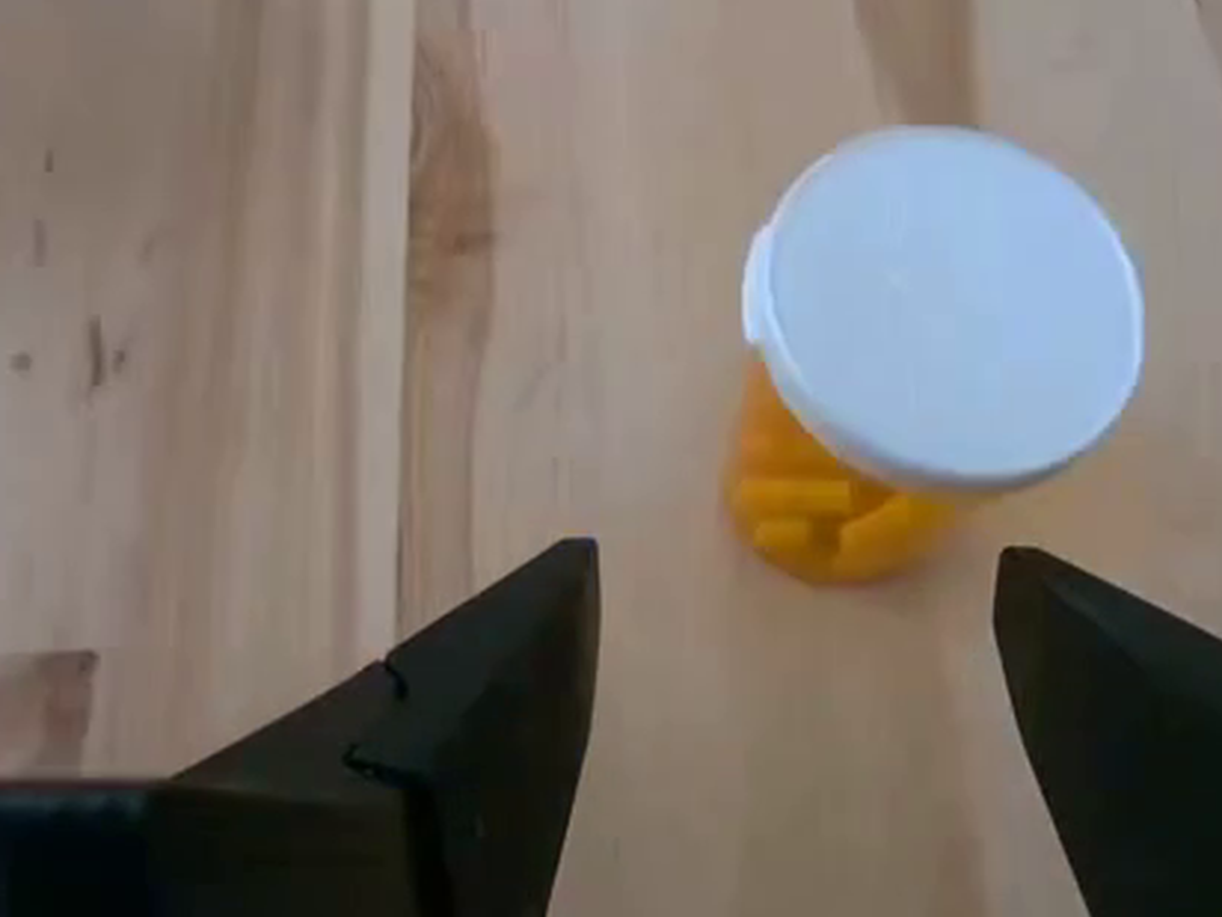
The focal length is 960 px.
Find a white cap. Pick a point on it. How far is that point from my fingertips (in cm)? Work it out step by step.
Where the fingertips would meet: at (813, 598), depth: about 11.0 cm
White cap: at (947, 304), depth: about 11.8 cm
Forward = object depth - fingertip depth = 11.8 - 11.0 = 0.8 cm
Right of the fingertips: about 1.7 cm
Down from the fingertips: about -3.4 cm
Distance = sqrt(forward^2 + right^2 + down^2) = sqrt(0.8^2 + 1.7^2 + (-3.4)^2) = 3.9 cm
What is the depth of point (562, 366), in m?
0.178
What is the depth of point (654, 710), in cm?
15.8
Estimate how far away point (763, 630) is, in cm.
16.5
